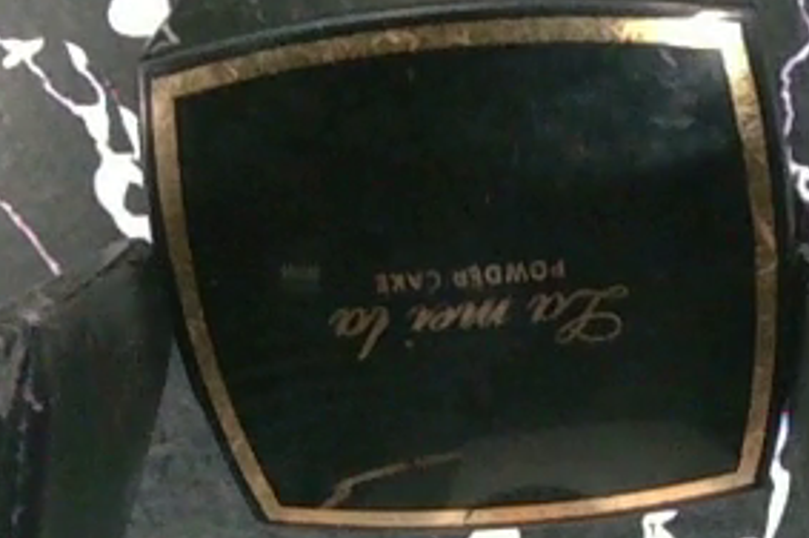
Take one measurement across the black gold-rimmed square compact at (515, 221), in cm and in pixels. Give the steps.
Actual span ~ 6.5 cm
Opposite edges: (165, 257), (788, 194)
Apparent span = sqrt((788 - 165)**2 + (257 - 194)**2) = 626 px
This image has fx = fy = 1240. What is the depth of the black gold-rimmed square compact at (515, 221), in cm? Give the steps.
Depth = focal length * actual span / apparent span = 1240 * 6.5 / 626 = 12.9 cm
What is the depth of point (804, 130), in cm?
14.4
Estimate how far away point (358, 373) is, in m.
0.14
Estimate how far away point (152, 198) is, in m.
0.13
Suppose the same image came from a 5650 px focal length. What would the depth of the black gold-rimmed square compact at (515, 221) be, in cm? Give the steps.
Depth = focal length * actual span / apparent span = 5650 * 6.5 / 626 = 58.7 cm
